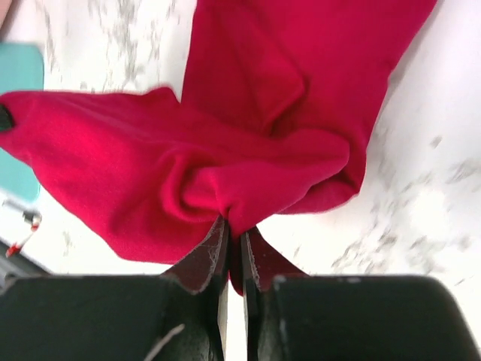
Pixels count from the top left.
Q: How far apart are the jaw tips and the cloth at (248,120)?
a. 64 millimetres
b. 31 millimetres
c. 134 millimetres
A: c
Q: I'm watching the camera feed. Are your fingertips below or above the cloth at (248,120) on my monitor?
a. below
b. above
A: a
